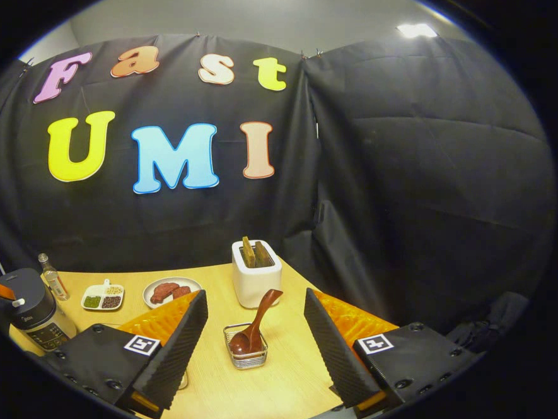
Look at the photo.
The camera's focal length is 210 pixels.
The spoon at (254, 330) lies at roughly 33.9 cm from the camera.
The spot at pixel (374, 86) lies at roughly 73.9 cm from the camera.
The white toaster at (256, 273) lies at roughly 50.7 cm from the camera.
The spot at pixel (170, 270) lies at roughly 76.8 cm from the camera.
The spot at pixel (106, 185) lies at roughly 56.0 cm from the camera.
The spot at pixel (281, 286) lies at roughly 67.2 cm from the camera.
